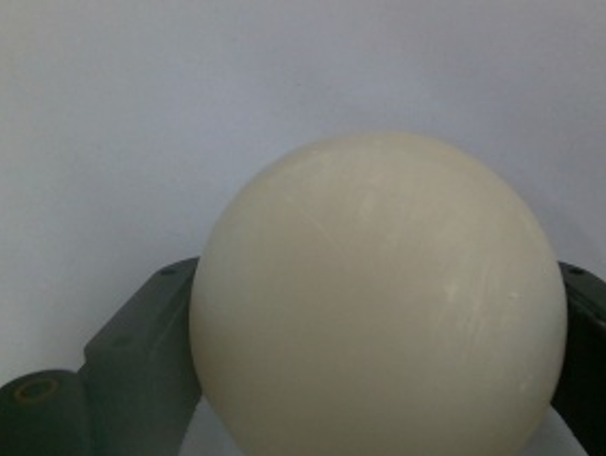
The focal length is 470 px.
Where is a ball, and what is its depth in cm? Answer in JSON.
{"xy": [379, 310], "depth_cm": 6.6}
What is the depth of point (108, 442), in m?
0.068
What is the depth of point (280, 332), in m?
0.069
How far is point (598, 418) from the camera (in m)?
0.074
